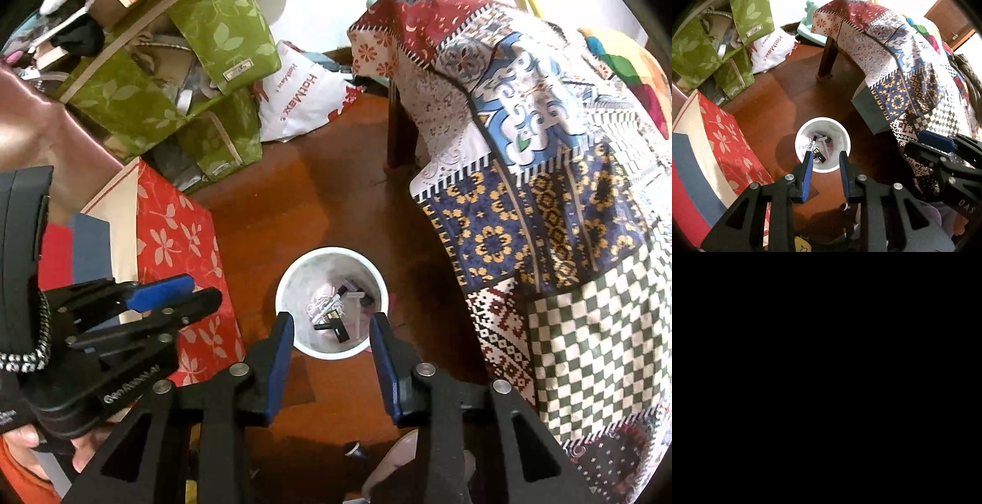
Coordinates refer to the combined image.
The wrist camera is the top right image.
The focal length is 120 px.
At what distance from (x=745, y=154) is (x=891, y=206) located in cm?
48.6

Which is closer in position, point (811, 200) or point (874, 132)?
point (811, 200)

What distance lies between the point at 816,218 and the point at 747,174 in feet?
1.400

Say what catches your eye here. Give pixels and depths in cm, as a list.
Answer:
- white bin (822, 144): 54.6 cm

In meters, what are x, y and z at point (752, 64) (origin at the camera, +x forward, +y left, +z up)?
(0.521, 0.428, 0.347)

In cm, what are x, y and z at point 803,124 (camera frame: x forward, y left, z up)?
(57.9, 12.0, 0.4)

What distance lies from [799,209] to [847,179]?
0.570 metres

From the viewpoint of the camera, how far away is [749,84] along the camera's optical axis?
1.779ft

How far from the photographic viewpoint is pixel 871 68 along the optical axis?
0.914 feet

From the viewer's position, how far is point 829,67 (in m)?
0.584

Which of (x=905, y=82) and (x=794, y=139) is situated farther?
(x=794, y=139)

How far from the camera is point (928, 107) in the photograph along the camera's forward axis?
0.244 meters

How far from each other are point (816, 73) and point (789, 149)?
0.465 meters

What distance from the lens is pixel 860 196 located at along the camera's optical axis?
6.4cm

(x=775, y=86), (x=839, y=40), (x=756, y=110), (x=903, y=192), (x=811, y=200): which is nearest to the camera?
(x=903, y=192)

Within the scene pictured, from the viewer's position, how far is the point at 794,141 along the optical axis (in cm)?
54.9

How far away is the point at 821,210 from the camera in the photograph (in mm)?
492

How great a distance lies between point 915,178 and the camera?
0.339 m
